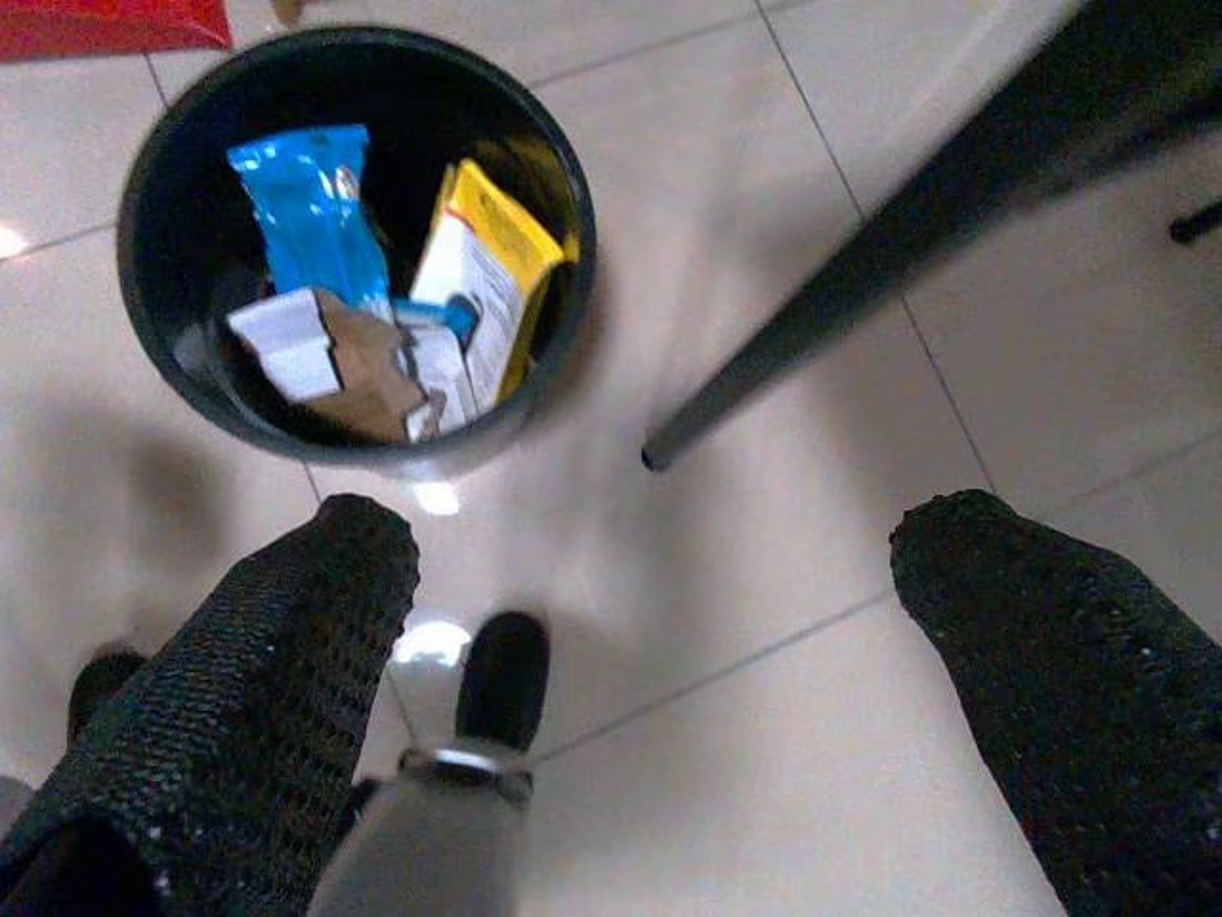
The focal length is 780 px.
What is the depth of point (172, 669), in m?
0.063
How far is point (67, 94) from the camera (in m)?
0.651
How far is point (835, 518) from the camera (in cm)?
67.8
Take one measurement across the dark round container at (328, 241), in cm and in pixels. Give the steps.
Actual size ~ 27.0 cm
Opposite edges: (121, 211), (591, 280)
Size in the image = sqrt((591 - 121)**2 + (280 - 211)**2) = 475 px
